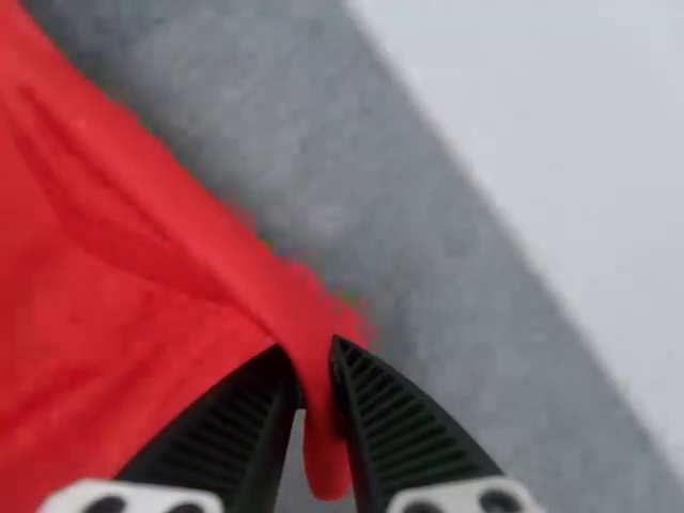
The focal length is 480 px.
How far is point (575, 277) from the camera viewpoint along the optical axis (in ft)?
1.090

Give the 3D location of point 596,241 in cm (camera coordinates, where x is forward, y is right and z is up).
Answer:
(30.4, 16.2, 0.7)

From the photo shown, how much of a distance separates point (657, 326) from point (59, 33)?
0.376 m

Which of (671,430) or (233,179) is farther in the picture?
(671,430)

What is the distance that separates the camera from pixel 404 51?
0.297m

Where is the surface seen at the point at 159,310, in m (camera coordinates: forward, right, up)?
(0.206, -0.075, -0.025)

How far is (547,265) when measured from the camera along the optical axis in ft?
1.109

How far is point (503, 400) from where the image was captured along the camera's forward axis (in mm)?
326

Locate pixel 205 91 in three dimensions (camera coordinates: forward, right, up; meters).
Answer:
(0.241, -0.065, 0.080)

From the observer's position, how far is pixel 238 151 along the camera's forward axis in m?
0.247

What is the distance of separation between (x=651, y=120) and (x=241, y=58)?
0.687 feet

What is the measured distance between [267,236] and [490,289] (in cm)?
16.3

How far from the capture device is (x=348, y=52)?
0.946 ft

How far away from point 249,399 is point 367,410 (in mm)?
25

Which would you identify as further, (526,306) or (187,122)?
(526,306)

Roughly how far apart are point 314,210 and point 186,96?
8.5cm

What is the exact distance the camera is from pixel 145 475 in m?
0.077

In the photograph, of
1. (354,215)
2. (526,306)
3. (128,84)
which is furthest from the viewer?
(526,306)

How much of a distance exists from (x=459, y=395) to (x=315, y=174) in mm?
164

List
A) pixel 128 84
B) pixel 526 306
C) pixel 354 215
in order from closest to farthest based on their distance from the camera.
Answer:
1. pixel 128 84
2. pixel 354 215
3. pixel 526 306

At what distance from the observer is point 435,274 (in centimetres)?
30.6

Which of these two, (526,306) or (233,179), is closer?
(233,179)

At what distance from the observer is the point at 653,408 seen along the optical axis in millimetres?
372
